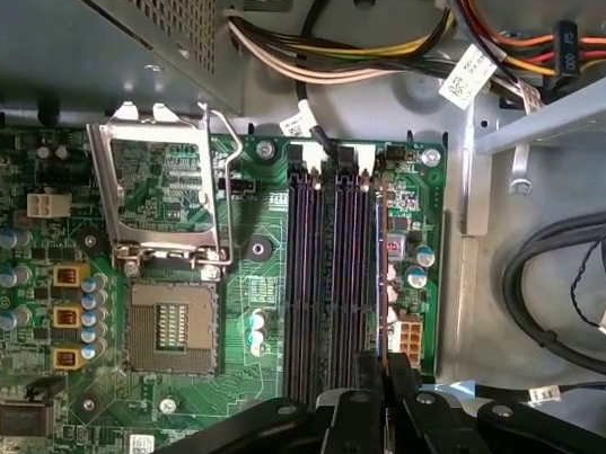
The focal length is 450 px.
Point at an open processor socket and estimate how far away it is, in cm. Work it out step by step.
Position in the image: (168, 330)
Edge pixels: (128, 327), (218, 328)
Size in pixels = sqrt((218 - 128)**2 + (328 - 327)**2) = 90 px
True size ~ 4.0 cm
Distance from the camera = focal length * true size / size in pixels = 450 * 4.0 / 90 = 20.0 cm
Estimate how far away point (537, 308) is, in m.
0.215
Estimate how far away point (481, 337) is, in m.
0.215
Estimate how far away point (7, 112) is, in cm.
19.7
